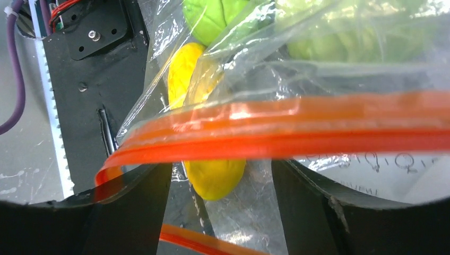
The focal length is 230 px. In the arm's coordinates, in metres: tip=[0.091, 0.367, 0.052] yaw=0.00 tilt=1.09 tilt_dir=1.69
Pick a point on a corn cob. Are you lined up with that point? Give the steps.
Corn cob: at (215, 178)
Where the gripper would land if it went straight down: (233, 157)
Error right in the picture ≈ -0.007 m
Error up in the picture ≈ -0.016 m
Picture right, in the arm's axes = (cos(yaw), sin(yaw)) = (cos(0.00), sin(0.00)) = (1.000, 0.000)
Picture up, in the arm's axes = (-sin(yaw), cos(yaw)) = (0.000, 1.000)
Move = error right × picture right + error up × picture up = -0.007 × (1.000, 0.000) + (-0.016) × (0.000, 1.000) = (-0.007, -0.016) m
Goal = tip + move = (0.091, 0.367) + (-0.007, -0.016) = (0.084, 0.351) m
Distance to move = √((-0.007)² + (-0.016)²) = 0.017 m
Lined up (within 0.02 m)? 0.017 < 0.02, so yes
